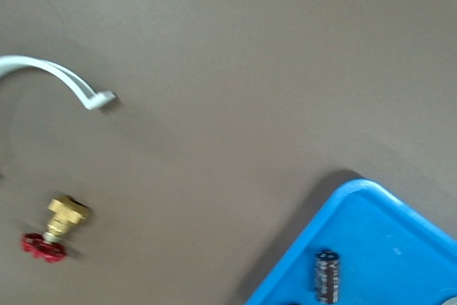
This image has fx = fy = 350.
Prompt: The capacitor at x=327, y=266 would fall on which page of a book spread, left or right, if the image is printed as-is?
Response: right

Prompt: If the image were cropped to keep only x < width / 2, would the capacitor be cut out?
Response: yes

